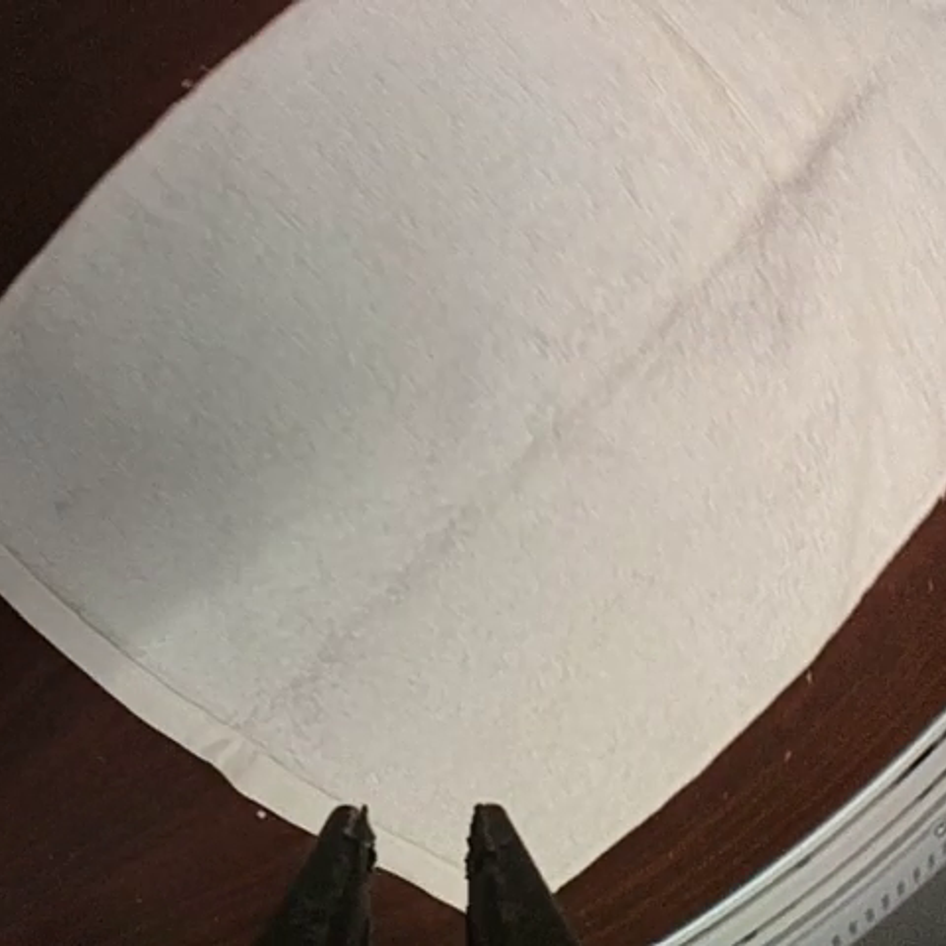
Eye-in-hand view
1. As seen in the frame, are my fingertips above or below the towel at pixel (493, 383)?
Below
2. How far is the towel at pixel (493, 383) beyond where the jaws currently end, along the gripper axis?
3.7 inches
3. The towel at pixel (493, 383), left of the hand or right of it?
Right
